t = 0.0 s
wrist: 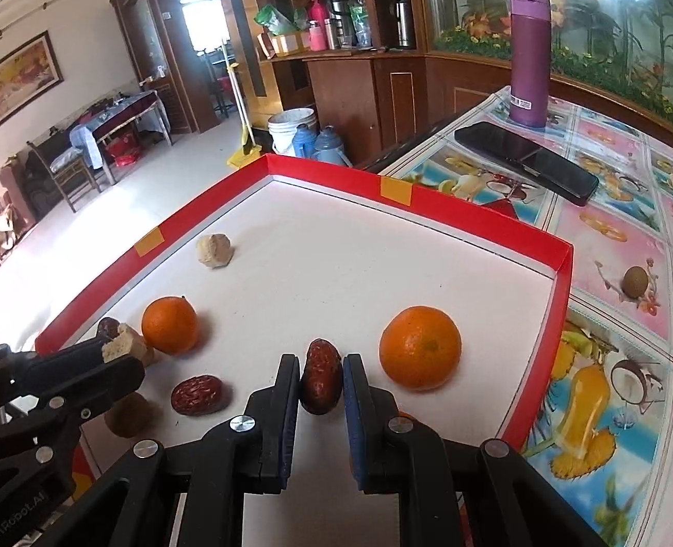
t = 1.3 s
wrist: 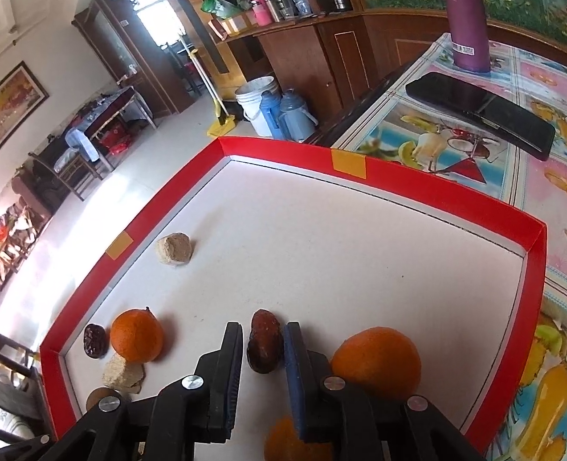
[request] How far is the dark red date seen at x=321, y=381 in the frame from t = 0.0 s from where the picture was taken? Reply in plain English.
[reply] Roughly 113 millimeters.
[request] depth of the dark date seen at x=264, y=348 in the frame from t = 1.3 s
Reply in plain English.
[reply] That's 110 millimeters.
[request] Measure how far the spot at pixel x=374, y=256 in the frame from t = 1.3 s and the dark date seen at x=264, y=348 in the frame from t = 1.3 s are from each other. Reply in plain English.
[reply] approx 74 millimeters
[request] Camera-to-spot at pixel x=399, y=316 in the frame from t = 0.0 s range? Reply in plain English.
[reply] It's roughly 129 millimeters from the lens.
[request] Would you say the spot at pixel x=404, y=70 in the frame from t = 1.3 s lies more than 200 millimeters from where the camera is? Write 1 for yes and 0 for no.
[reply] 1
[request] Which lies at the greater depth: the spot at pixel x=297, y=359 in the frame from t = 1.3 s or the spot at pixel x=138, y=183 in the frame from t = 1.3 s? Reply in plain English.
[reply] The spot at pixel x=138, y=183 in the frame from t = 1.3 s is the farther one.
